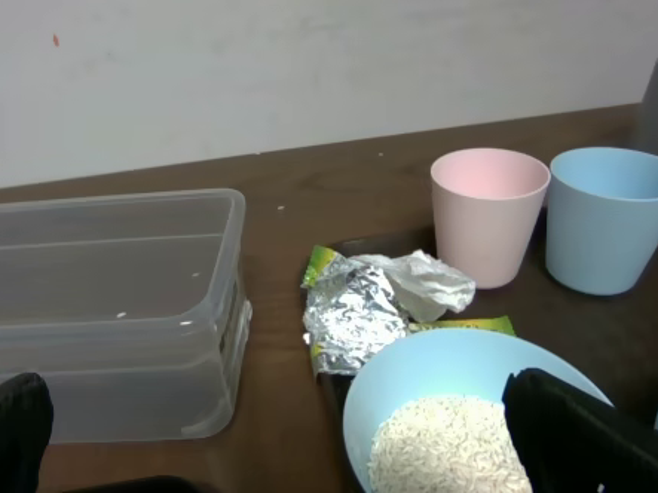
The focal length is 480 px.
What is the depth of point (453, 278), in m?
0.286
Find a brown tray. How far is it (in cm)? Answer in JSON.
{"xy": [634, 336], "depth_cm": 30.1}
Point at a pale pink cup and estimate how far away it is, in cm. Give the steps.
Position in the image: (489, 181)
Endpoints: (490, 149), (490, 287)
Span in pixels = 287 - 149 = 138 px
Physical span: about 10.0 cm
Distance from the camera = focal length * physical span / span in pixels = 480 * 10.0 / 138 = 34.8 cm
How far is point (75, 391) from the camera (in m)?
0.256
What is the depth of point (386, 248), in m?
0.410
